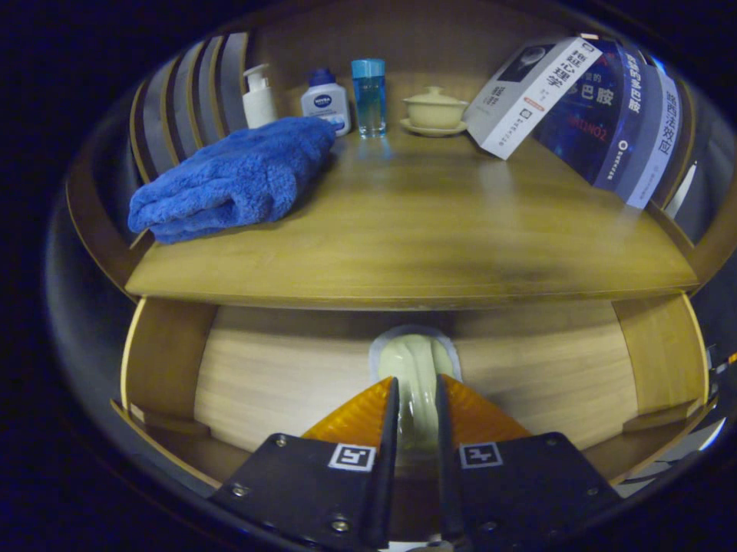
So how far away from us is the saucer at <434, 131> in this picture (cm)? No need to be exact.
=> 25
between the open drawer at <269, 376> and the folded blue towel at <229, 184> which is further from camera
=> open drawer
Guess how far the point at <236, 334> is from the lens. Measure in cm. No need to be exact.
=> 25
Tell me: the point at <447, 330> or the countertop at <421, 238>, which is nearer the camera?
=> countertop at <421, 238>
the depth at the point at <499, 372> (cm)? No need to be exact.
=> 18
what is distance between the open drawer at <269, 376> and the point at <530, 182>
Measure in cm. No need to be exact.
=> 32
